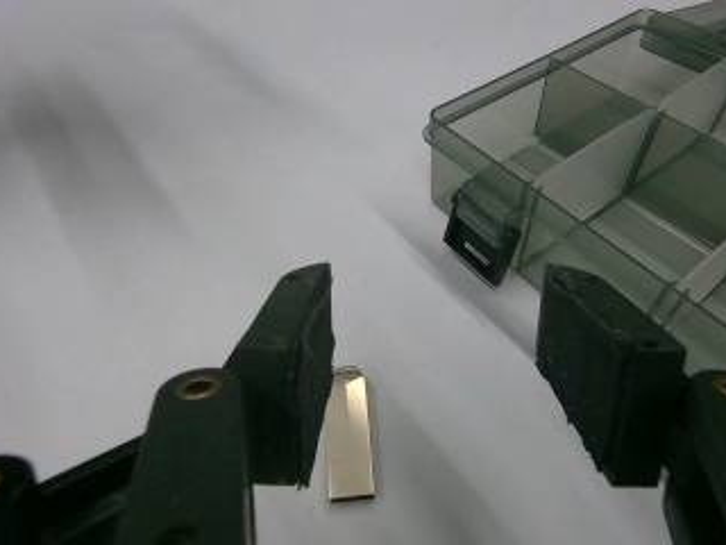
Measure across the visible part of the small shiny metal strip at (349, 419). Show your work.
True size: about 3.8 cm
Opposite edges: (347, 366), (352, 498)
Size in the image = sqrt((352 - 347)^2 + (498 - 366)^2) = 132 px
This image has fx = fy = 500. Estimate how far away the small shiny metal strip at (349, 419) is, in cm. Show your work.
Depth = focal length * true size / size in the image = 500 * 3.8 / 132 = 14.4 cm
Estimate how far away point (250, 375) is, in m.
0.072
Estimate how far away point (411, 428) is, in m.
0.144
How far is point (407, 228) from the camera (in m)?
0.195
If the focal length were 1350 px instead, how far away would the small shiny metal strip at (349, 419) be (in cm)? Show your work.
Depth = focal length * true size / size in the image = 1350 * 3.8 / 132 = 38.9 cm
